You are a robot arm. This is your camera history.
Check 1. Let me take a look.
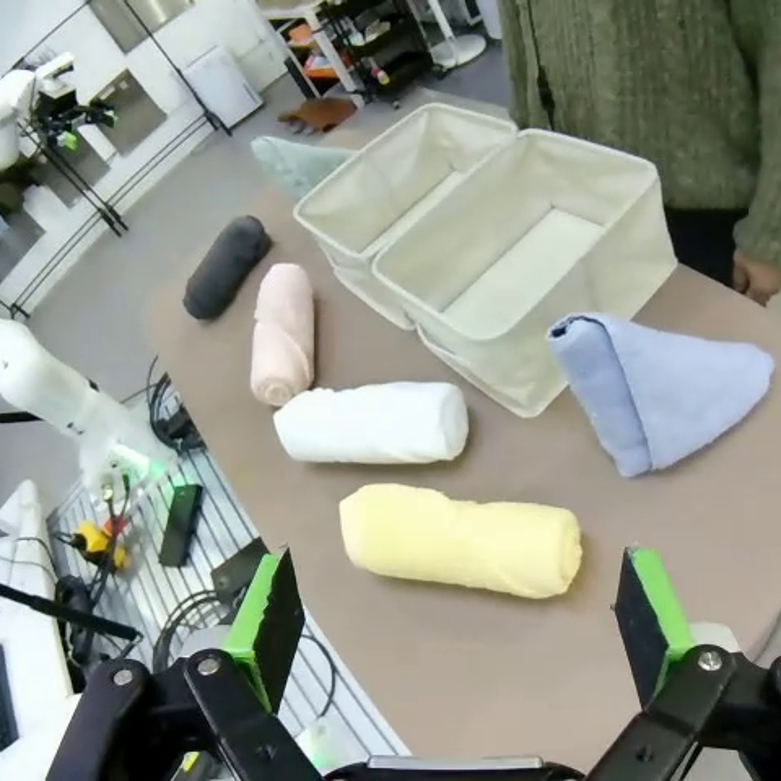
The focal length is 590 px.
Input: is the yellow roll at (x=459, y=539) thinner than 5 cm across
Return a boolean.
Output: False
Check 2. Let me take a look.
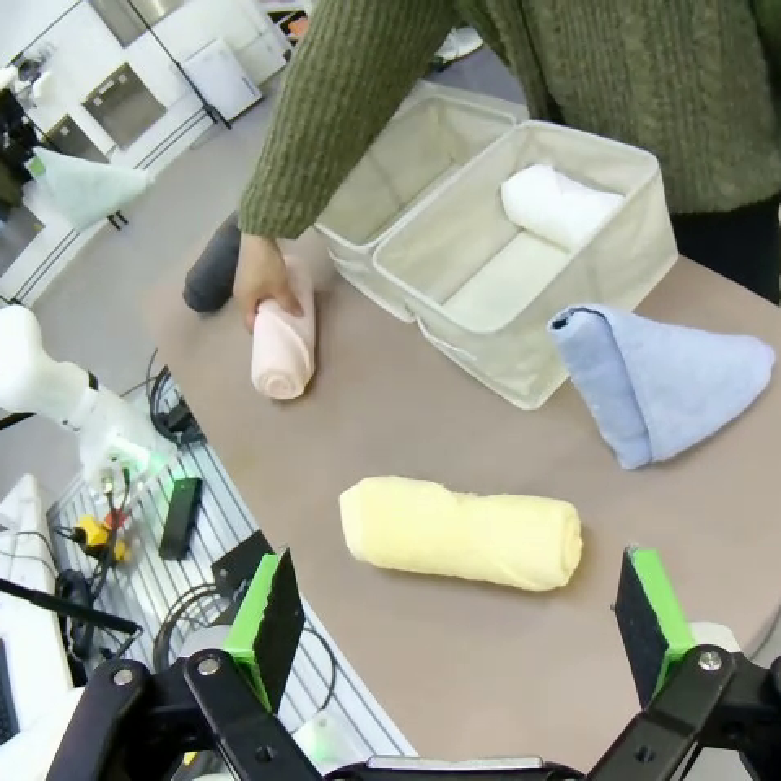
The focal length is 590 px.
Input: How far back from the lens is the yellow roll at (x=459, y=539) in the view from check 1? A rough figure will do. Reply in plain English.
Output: The estimated depth of the yellow roll at (x=459, y=539) in the view from check 1 from the camera is 52 cm.
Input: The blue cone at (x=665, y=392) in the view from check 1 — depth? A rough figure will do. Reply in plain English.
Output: Measured from the camera, the blue cone at (x=665, y=392) in the view from check 1 is 48 cm away.
